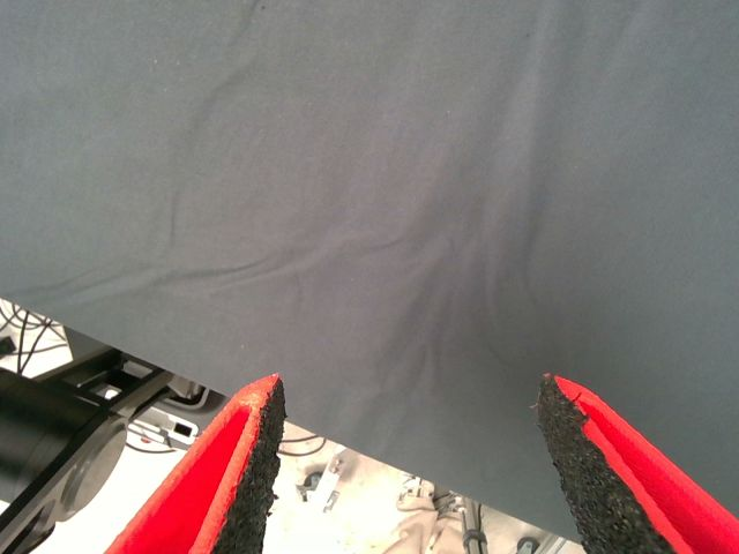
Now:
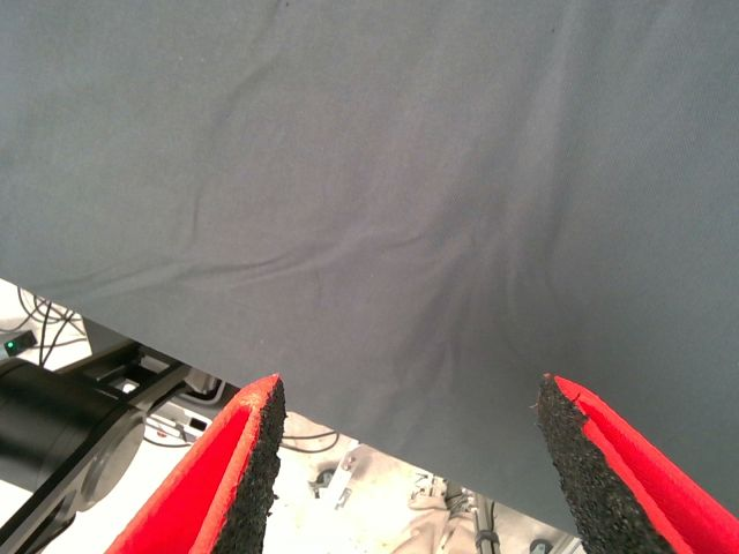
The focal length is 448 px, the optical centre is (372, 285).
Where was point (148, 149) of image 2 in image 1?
[123, 153]
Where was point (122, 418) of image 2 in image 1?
[104, 425]
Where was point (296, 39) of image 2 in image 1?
[272, 43]
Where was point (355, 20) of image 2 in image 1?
[331, 24]
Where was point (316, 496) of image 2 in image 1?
[304, 499]
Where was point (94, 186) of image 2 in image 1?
[68, 190]
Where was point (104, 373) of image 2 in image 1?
[85, 379]
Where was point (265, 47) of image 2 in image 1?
[241, 51]
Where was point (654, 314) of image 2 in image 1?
[630, 315]
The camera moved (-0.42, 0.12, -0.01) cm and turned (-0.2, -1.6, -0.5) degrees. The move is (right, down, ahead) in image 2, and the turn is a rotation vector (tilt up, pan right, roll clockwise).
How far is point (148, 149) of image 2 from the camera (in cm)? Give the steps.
Match in image 1: (123, 153)
Lens distortion: small
Corrected for the turn = (123, 153) rotated by (0.2, 1.6, 0.5) degrees = (140, 151)
Shift in x = 140 - 148 = -8 px, too small to triangulate
Depth ≈ 24.0 cm
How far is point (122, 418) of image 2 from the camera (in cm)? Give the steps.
Match in image 1: (104, 425)
Lens distortion: small
Corrected for the turn = (104, 425) rotated by (0.2, 1.6, 0.5) degrees = (120, 419)
Shift in x = 120 - 122 = -2 px, too small to triangulate
Depth ≈ 52.6 cm
